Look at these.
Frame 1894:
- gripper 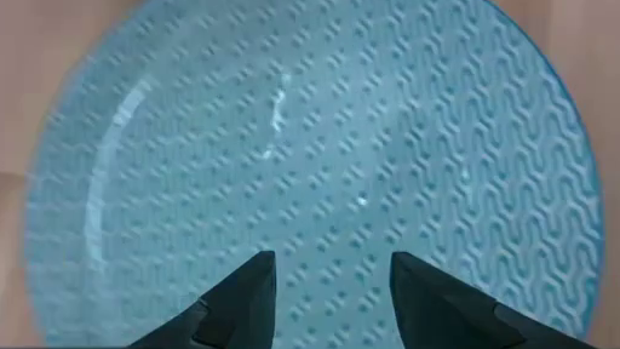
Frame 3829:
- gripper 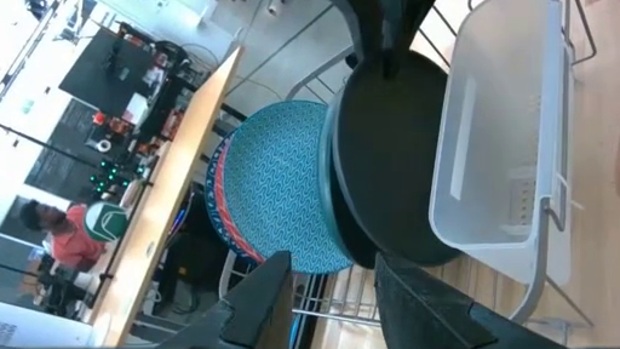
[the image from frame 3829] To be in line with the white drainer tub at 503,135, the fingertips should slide 0.15 m right.
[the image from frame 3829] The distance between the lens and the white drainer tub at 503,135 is 0.31 m.
